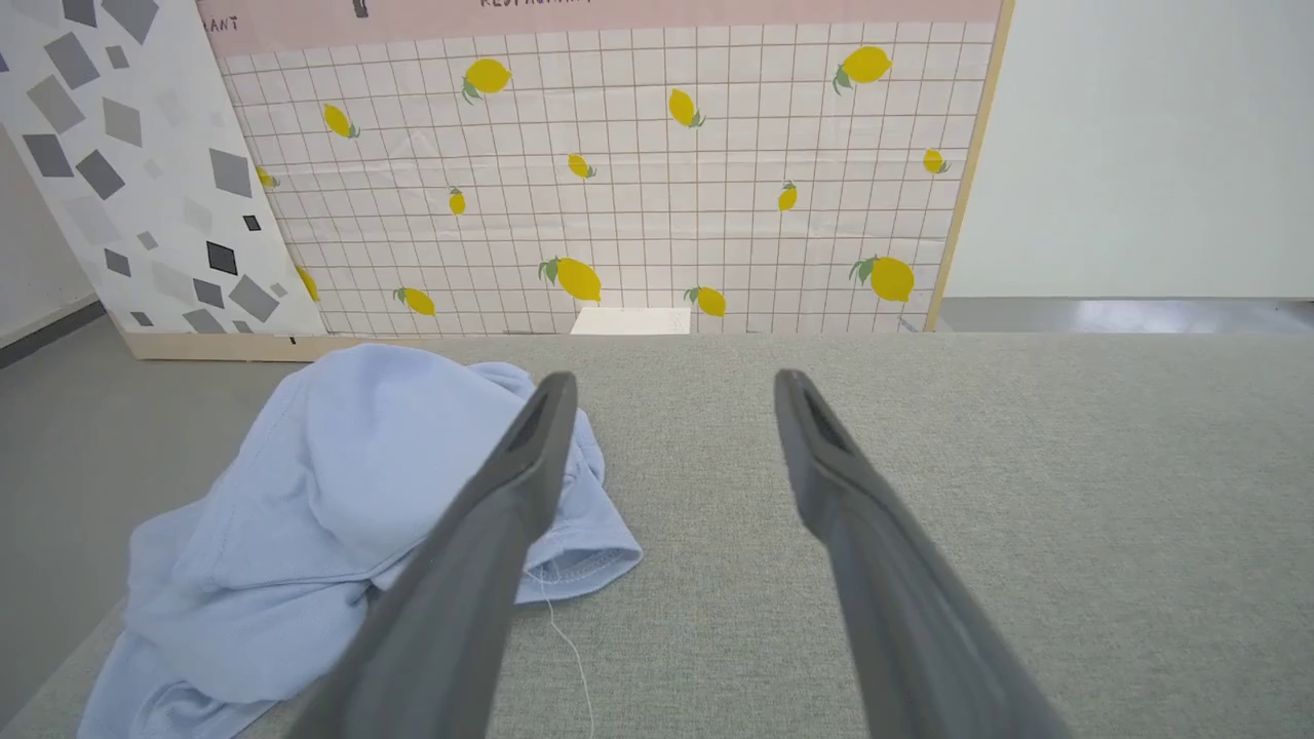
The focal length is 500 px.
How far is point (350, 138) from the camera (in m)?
0.871
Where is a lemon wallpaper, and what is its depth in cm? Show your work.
Location: (517, 178)
Edges: (264, 186), (960, 176)
Size in the image = sqrt((960 - 264)^2 + (186 - 176)^2) = 696 px
Real size ≈ 125.2 cm
Depth = focal length * real size / size in the image = 500 * 125.2 / 696 = 89.9 cm
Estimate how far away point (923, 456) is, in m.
0.305
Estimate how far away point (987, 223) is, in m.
1.022
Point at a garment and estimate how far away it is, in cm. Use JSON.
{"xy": [258, 562], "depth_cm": 22.6}
